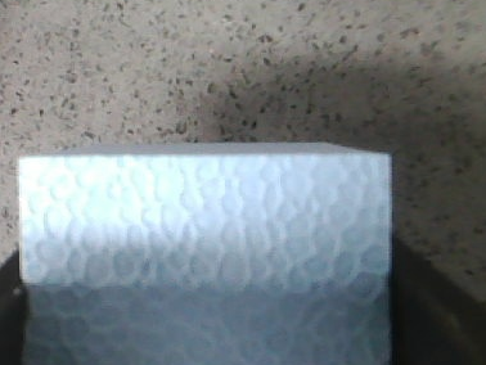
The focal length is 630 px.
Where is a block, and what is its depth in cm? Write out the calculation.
Location: (205, 253)
Endpoints: (25, 288), (390, 288)
Size in pixels = 390 - 25 = 365 px
Actual size: about 5.6 cm
Depth = focal length * actual size / size in pixels = 630 * 5.6 / 365 = 9.7 cm
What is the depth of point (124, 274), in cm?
10.0
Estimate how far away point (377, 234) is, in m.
0.098
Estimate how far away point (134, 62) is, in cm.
21.4
